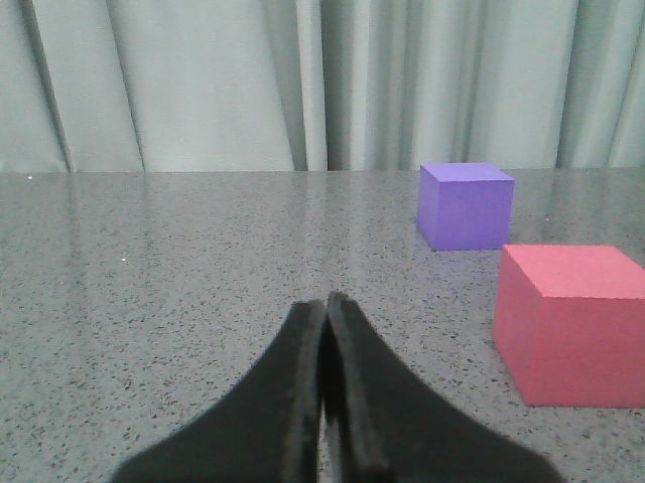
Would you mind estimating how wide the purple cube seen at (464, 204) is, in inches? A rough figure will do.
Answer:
About 3 in.
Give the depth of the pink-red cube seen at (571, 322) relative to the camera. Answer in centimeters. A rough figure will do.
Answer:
About 22 cm.
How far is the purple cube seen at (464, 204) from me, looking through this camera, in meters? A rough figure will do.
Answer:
About 0.39 m.
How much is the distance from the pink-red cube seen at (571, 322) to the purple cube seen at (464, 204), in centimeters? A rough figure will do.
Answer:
About 18 cm.
